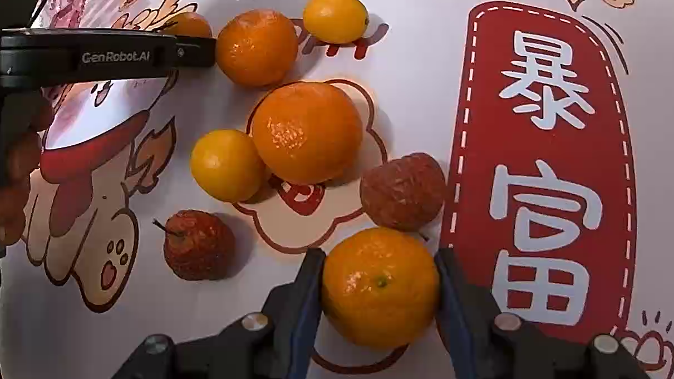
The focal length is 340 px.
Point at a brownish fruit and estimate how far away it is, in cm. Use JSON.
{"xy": [401, 193], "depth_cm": 12.2}
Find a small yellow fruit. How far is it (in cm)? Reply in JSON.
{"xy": [337, 17], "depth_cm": 16.8}
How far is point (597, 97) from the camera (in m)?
0.158
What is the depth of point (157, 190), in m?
0.157
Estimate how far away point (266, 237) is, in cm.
14.1
